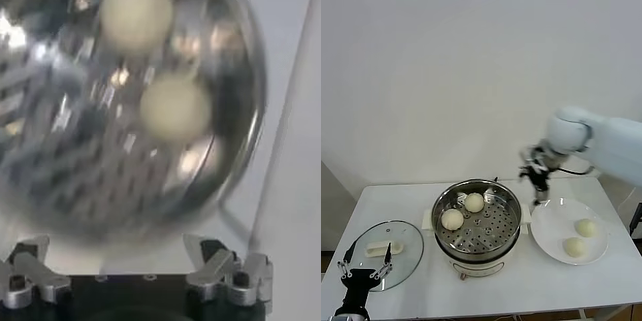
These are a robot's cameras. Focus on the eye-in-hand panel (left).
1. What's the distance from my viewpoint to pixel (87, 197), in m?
around 0.339 metres
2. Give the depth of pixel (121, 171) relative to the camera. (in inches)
around 14.0 inches
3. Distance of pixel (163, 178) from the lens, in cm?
around 37.0 centimetres
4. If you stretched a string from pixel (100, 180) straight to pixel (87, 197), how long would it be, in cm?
around 2.3 centimetres
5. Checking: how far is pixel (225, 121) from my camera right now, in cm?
around 36.3 centimetres
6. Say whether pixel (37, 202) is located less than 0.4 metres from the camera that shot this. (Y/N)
Y
